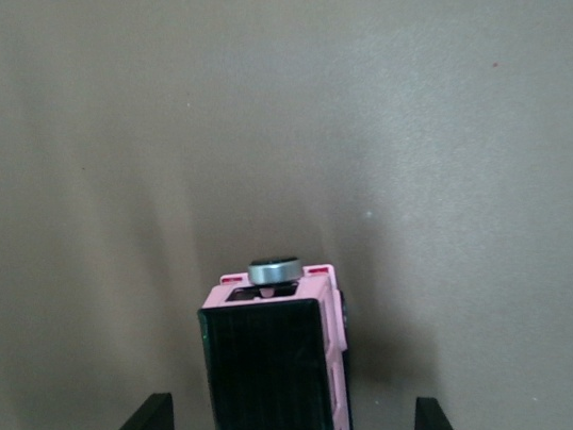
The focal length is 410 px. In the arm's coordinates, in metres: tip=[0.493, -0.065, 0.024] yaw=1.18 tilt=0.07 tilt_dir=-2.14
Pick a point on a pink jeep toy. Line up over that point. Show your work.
Pink jeep toy: at (272, 321)
Where the gripper would land: (298, 407)
Error right in the image ~ -0.004 m
Error up in the image ~ 0.042 m
Image right, in the arm's axes = (cos(yaw), sin(yaw)) = (cos(1.18), sin(1.18)) = (0.381, 0.925)
Image up, in the arm's axes = (-sin(yaw), cos(yaw)) = (-0.925, 0.381)
Move = error right * image right + error up * image up = -0.004 * (0.381, 0.925) + 0.042 * (-0.925, 0.381) = (-0.040, 0.012) m
Goal = tip + move = (0.493, -0.065) + (-0.040, 0.012) = (0.453, -0.053) m
Distance to move = sqrt((-0.040)**2 + 0.012**2) = 0.042 m
Lined up before moving (within 0.02 m)? 0.042 >= 0.02, so no
